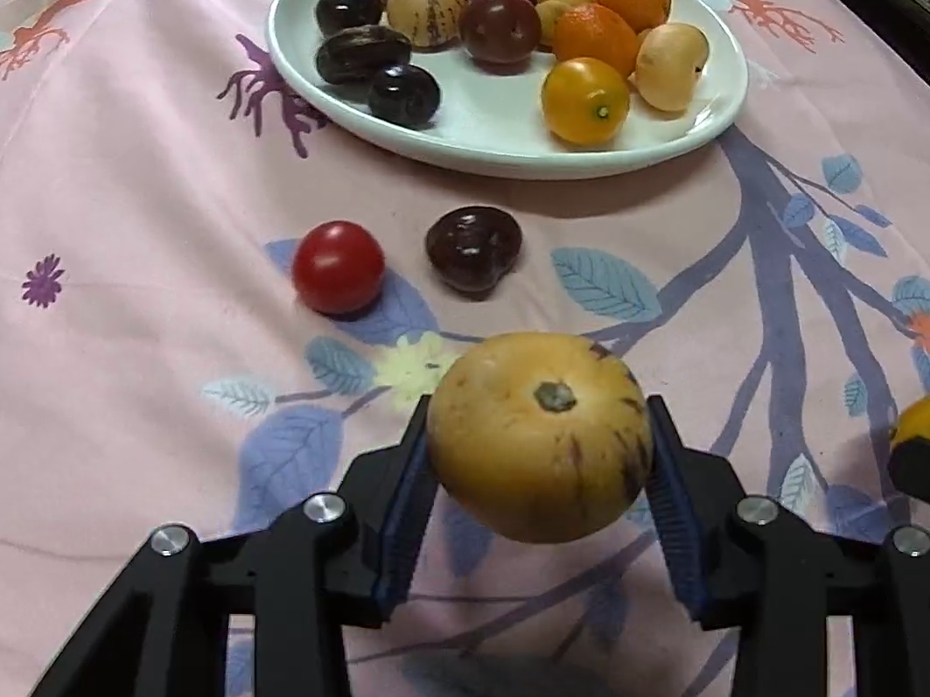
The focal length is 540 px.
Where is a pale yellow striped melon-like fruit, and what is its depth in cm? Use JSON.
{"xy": [539, 436], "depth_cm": 9.0}
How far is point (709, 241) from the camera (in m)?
0.223
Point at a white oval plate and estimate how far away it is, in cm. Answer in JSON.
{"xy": [714, 117], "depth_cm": 23.0}
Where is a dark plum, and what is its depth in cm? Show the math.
Pixel: (473, 248)
Edges: (441, 282), (505, 211)
Size in the image = sqrt((505 - 441)^2 + (282 - 211)^2) = 96 px
True size ≈ 3.3 cm
Depth = focal length * true size / size in the image = 540 * 3.3 / 96 = 18.6 cm
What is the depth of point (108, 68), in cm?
23.4
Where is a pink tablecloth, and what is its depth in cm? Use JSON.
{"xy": [101, 170], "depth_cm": 19.0}
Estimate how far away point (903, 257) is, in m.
0.237
